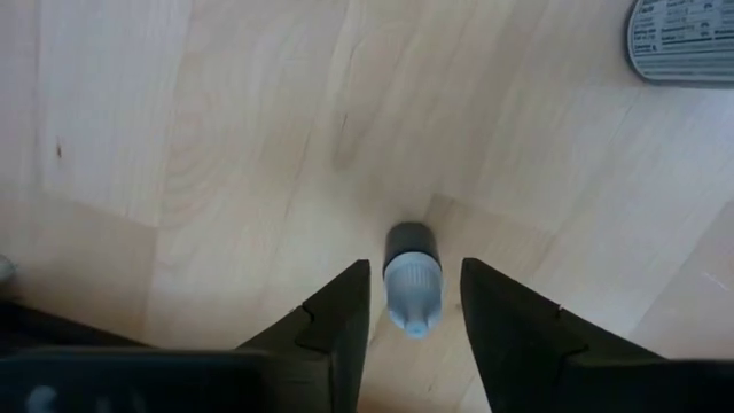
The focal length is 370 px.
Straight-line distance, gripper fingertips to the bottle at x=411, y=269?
0.5cm
